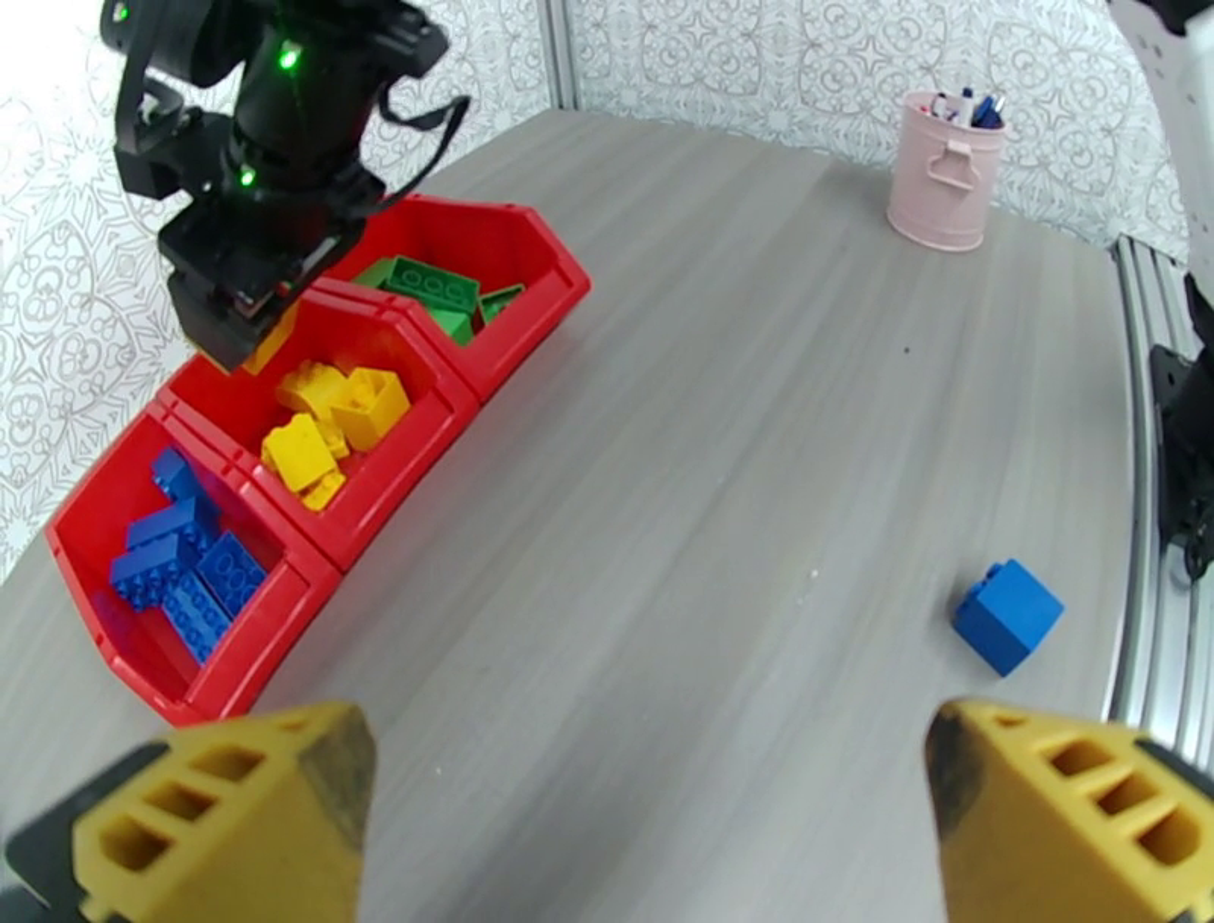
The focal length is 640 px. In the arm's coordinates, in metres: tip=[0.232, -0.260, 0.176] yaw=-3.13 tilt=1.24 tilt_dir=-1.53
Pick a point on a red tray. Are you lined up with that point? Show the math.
Red tray: at (141, 645)
Spot straight below the gripper: (671, 856)
Gap right in the image: about -0.274 m
Gap up in the image: about 0.061 m
Image right, in the arm's axes = (cos(yaw), sin(yaw)) = (cos(-3.13), sin(-3.13)) = (-1.000, -0.012)
Image up, in the arm's axes = (-sin(yaw), cos(yaw)) = (0.012, -1.000)
Move = gap right * image right + gap up * image up = -0.274 * (-1.000, -0.012) + 0.061 * (0.012, -1.000) = (0.275, -0.058) m
Target = tip + move = (0.232, -0.260) + (0.275, -0.058) = (0.507, -0.318) m
Distance to move = sqrt(0.275^2 + (-0.058)^2) = 0.281 m
Lined up (within 0.02 m)? 0.281 >= 0.02, so no
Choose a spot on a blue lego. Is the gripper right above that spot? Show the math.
Blue lego: at (1009, 614)
Spot straight below the gripper: (671, 856)
Gap right in the image: about 0.154 m
Gap up in the image: about 0.080 m
Image right, in the arm's axes = (cos(yaw), sin(yaw)) = (cos(-3.13), sin(-3.13)) = (-1.000, -0.012)
Image up, in the arm's axes = (-sin(yaw), cos(yaw)) = (0.012, -1.000)
Move = gap right * image right + gap up * image up = 0.154 * (-1.000, -0.012) + 0.080 * (0.012, -1.000) = (-0.153, -0.082) m
Target = tip + move = (0.232, -0.260) + (-0.153, -0.082) = (0.079, -0.342) m
Distance to move = sqrt((-0.153)^2 + (-0.082)^2) = 0.174 m
Lined up (within 0.02 m)? 0.174 >= 0.02, so no
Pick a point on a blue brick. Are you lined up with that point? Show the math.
Blue brick: at (229, 568)
Spot straight below the gripper: (671, 856)
Gap right in the image: about -0.240 m
Gap up in the image: about 0.125 m
Image right, in the arm's axes = (cos(yaw), sin(yaw)) = (cos(-3.13), sin(-3.13)) = (-1.000, -0.012)
Image up, in the arm's axes = (-sin(yaw), cos(yaw)) = (0.012, -1.000)
Move = gap right * image right + gap up * image up = -0.240 * (-1.000, -0.012) + 0.125 * (0.012, -1.000) = (0.241, -0.122) m
Target = tip + move = (0.232, -0.260) + (0.241, -0.122) = (0.473, -0.382) m
Distance to move = sqrt(0.241^2 + (-0.122)^2) = 0.270 m
Lined up (within 0.02 m)? 0.270 >= 0.02, so no
